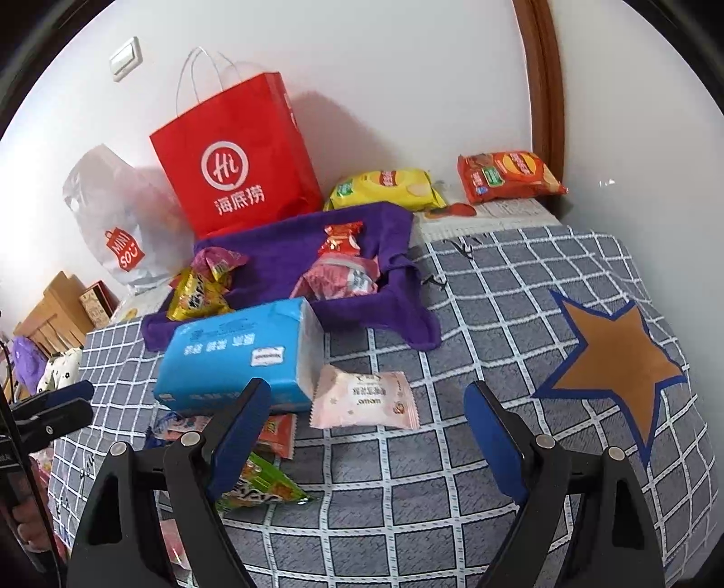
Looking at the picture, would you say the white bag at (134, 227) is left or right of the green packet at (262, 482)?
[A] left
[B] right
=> [A] left
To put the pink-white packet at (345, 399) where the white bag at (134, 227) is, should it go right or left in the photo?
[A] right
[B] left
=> [B] left
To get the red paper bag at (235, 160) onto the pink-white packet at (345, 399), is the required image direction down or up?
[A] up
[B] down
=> [B] down
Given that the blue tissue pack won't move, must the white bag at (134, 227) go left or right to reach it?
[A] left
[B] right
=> [B] right
